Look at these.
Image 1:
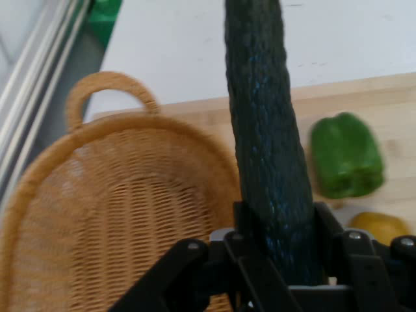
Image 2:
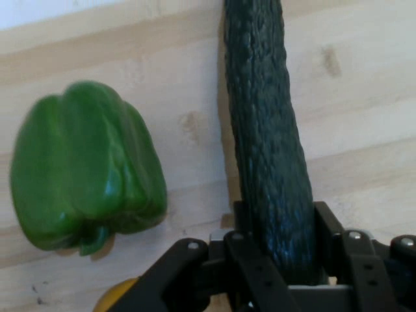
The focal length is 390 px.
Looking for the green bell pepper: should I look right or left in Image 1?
right
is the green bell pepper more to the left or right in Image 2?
left
